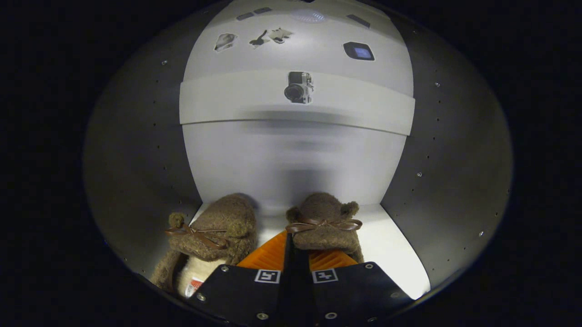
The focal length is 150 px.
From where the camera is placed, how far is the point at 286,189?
0.213 m

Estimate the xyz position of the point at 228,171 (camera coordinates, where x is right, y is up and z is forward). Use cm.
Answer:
(-9.2, -0.4, 19.1)

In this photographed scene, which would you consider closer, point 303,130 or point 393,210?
point 303,130

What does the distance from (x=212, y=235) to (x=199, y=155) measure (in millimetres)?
128

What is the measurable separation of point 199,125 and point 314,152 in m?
0.155

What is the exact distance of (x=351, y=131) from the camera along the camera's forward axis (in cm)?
17.4

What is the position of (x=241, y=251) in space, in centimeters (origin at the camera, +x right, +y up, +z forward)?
(-4.8, -8.4, 10.7)

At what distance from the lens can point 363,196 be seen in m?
0.236

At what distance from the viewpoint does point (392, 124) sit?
0.169 m

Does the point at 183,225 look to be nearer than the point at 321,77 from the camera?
Yes

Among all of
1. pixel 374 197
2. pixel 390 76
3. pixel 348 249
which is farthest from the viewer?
pixel 374 197

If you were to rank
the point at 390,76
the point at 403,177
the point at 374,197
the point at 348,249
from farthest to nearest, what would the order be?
1. the point at 374,197
2. the point at 403,177
3. the point at 390,76
4. the point at 348,249

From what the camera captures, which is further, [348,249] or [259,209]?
[259,209]

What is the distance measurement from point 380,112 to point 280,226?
23.2cm

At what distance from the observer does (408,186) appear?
0.590 feet

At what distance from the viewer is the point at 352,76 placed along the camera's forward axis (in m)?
0.139

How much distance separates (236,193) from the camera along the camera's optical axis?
0.207 metres

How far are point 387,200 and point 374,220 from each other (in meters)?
0.053

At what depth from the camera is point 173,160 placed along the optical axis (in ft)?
0.471

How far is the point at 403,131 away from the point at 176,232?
0.314 metres

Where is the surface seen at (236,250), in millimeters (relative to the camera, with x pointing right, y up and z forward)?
(-51, -80, 104)

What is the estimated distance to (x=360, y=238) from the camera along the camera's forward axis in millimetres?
179

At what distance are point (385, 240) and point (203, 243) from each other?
0.759 feet
